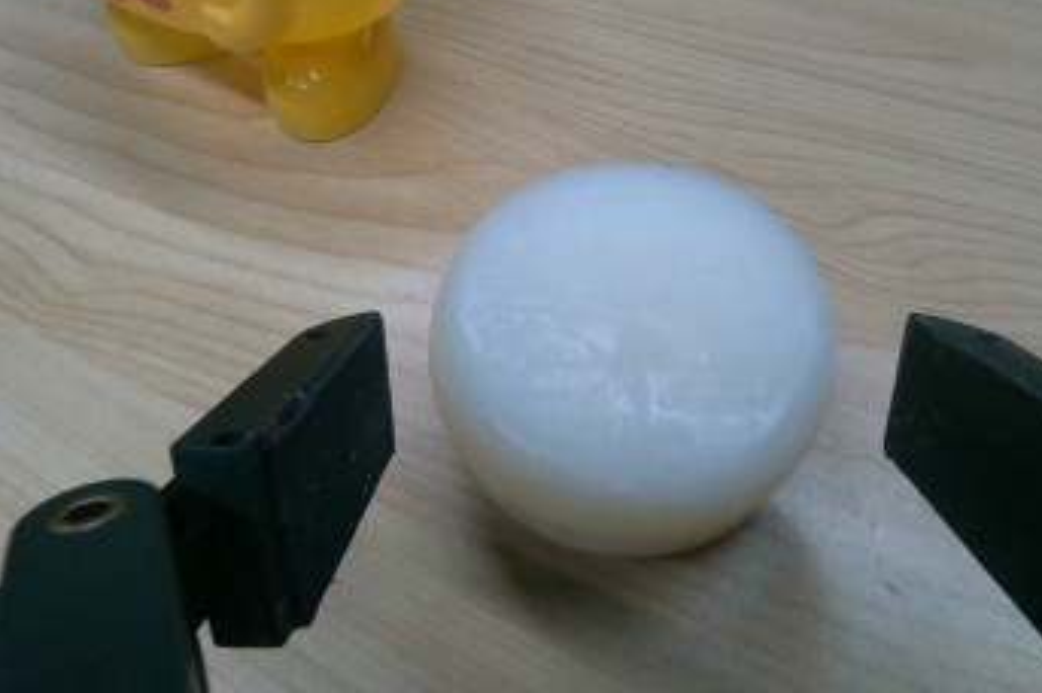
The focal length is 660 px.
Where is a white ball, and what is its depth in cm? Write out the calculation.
Pixel: (633, 348)
Opposite edges: (432, 360), (833, 360)
Apparent size = 833 - 432 = 401 px
Real size: about 6.1 cm
Depth = focal length * real size / apparent size = 660 * 6.1 / 401 = 10.0 cm
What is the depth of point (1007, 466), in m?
0.075
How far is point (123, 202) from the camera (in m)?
0.161
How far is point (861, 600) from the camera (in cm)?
11.4
